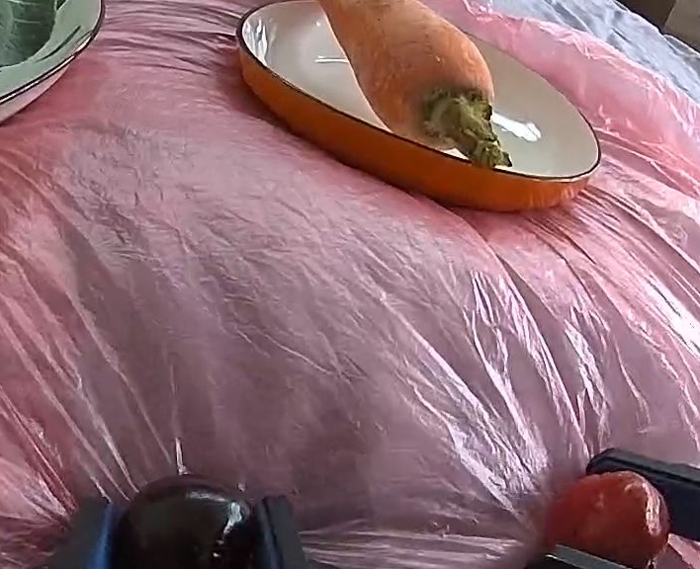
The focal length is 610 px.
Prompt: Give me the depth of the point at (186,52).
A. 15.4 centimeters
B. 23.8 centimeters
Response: B

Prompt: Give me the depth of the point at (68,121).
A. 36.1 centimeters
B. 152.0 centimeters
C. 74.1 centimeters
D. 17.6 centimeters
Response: D

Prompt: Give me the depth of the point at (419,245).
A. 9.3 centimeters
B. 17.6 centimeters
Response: B

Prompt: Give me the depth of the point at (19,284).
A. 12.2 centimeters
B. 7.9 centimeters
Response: A

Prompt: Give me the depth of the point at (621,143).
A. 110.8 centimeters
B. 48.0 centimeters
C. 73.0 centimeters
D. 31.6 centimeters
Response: D

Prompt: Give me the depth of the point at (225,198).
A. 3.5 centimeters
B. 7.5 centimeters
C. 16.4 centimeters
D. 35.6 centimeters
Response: C

